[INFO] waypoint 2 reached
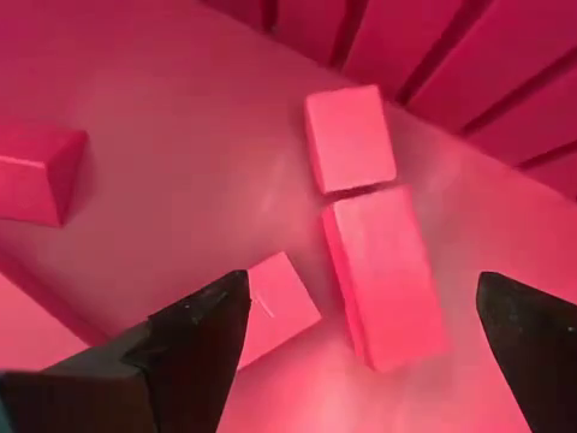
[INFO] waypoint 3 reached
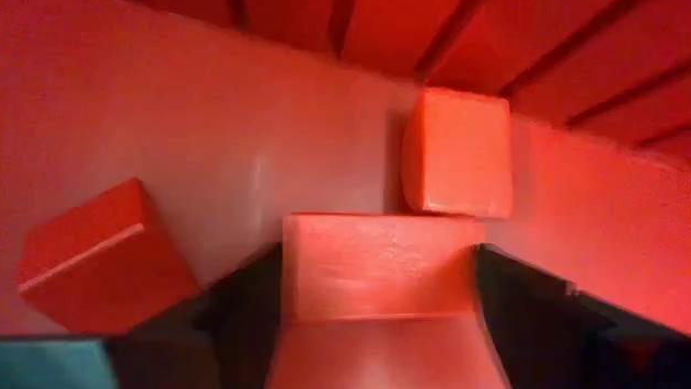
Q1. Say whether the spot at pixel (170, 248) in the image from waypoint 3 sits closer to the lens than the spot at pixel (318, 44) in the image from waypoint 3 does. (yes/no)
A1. yes

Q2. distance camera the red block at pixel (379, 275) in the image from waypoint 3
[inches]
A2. 3.7 inches

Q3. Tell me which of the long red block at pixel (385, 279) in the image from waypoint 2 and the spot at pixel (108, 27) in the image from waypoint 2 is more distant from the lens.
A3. the spot at pixel (108, 27) in the image from waypoint 2

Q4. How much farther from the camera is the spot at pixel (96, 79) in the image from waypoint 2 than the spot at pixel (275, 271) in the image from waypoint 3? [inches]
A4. 3.5 inches

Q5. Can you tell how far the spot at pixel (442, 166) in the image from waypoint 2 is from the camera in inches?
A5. 7.1 inches

